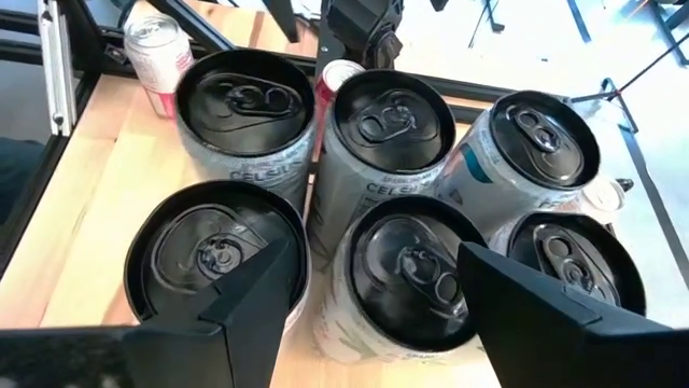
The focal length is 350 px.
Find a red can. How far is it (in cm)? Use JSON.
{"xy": [340, 69], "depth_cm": 39.6}
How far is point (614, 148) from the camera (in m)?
1.875
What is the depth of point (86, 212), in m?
0.395
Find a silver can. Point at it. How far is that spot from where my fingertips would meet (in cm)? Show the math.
Where the fingertips would meet: at (384, 252), depth ≈ 10.9 cm
Silver can: at (244, 92), depth ≈ 13.6 cm
Ahead = object depth − fingertip depth = 13.6 − 10.9 = 2.7 cm
Right of the fingertips ≈ -5.2 cm
Down from the fingertips ≈ -5.8 cm
Straight-line distance = √(ahead² + right² + down²) = √(2.7² + (-5.2)² + (-5.8)²) = 8.2 cm
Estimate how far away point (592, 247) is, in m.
0.135
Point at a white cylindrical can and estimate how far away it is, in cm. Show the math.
Pixel: (391, 316)
Edge pixels: (395, 359), (402, 196)
Size in the image = √((402 − 395)² + (359 − 196)²) = 163 px
True size ≈ 5.5 cm
Depth = focal length × true size ÷ size in the image = 350 × 5.5 ÷ 163 = 11.8 cm
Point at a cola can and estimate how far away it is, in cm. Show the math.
Pixel: (156, 41)
Edge pixels: (138, 77), (190, 50)
Size in the image = √((190 − 138)² + (77 − 50)²) = 59 px
True size ≈ 6.7 cm
Depth = focal length × true size ÷ size in the image = 350 × 6.7 ÷ 59 = 39.7 cm
